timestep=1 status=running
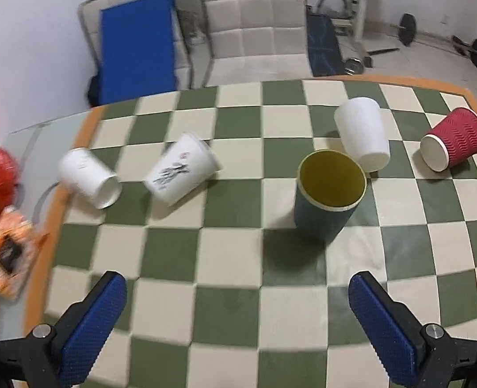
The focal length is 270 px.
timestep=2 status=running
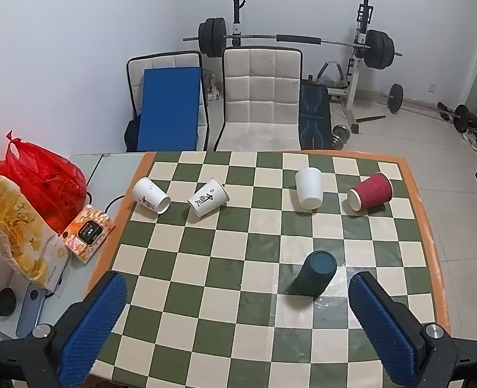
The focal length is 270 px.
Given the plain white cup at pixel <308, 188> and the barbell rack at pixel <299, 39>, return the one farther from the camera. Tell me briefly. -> The barbell rack is further.
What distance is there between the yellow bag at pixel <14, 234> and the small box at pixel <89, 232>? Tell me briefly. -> The distance is about 20.7 centimeters.
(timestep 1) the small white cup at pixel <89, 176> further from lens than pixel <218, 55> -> no
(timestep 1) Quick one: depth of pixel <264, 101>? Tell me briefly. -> About 46.4 centimeters from the camera.
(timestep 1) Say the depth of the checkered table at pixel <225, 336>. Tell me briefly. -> Estimated at 28.6 centimeters.
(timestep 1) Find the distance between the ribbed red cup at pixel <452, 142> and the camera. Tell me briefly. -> About 30.7 centimeters from the camera.
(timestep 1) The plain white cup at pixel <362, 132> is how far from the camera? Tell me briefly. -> That's 33.2 centimeters.
